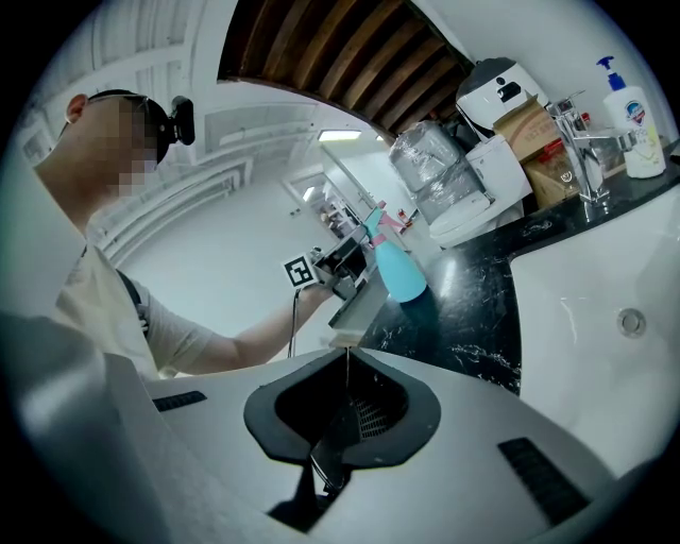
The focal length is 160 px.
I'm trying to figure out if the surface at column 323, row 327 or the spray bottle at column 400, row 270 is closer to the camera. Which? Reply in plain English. Measured from the camera, the closer of the surface at column 323, row 327 and the spray bottle at column 400, row 270 is the spray bottle at column 400, row 270.
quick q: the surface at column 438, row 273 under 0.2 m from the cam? no
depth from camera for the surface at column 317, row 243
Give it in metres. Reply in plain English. The surface at column 317, row 243 appears at a camera distance of 2.21 m.
